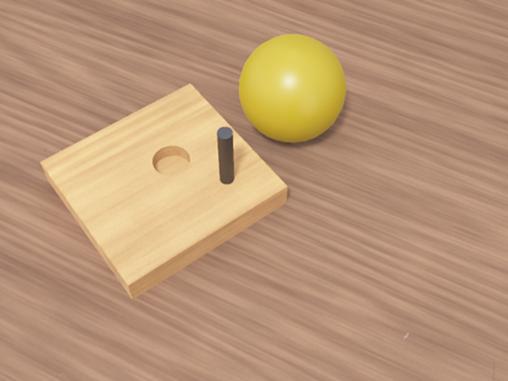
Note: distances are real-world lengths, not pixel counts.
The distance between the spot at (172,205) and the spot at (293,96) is 6.0 centimetres.
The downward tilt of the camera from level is 55 degrees.
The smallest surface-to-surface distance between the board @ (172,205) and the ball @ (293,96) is 0.7 centimetres.
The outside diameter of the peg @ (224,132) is 0.6 centimetres.
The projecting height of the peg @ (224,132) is 2.7 centimetres.
